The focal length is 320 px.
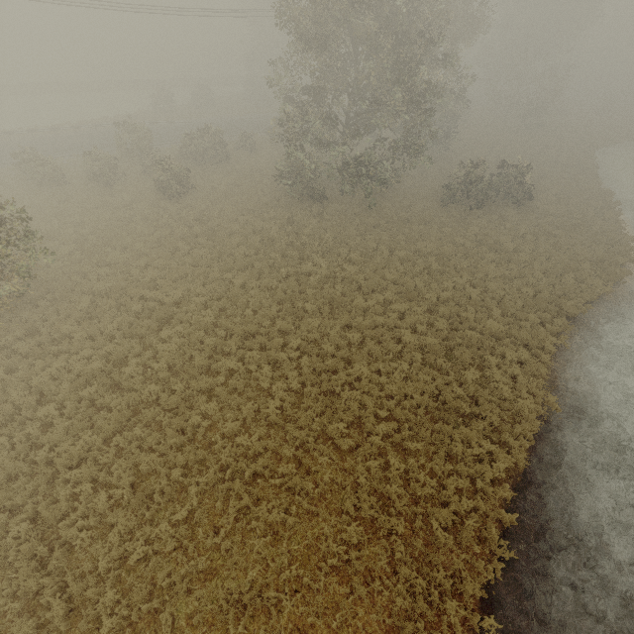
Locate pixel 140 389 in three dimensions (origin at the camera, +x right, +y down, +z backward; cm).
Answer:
(-688, 283, -1233)

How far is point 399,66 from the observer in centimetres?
1802

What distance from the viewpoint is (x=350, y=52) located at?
20.2m

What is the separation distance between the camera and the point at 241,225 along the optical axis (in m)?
21.8

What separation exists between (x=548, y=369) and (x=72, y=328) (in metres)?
21.2

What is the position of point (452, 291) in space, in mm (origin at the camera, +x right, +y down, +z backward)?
(7425, -1387, -17406)

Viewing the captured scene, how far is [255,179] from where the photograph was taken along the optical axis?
27.3 meters

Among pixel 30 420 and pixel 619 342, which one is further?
pixel 619 342

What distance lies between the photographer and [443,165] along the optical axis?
104 feet

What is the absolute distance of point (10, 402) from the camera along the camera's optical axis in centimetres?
1173

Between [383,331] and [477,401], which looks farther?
[383,331]

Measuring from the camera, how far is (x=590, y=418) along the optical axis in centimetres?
1249

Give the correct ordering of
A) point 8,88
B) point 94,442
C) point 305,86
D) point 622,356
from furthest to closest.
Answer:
point 8,88 > point 305,86 > point 622,356 > point 94,442

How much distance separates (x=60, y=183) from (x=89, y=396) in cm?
2244

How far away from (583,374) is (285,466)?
44.5 ft

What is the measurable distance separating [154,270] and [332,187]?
1570 cm

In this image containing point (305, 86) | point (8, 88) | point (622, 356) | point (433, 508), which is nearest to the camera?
point (433, 508)

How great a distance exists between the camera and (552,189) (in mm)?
27984

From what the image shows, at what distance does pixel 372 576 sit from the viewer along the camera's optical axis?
8539 mm

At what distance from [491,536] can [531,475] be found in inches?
115

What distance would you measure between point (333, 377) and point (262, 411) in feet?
10.3

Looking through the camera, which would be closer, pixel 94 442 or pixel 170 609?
pixel 170 609
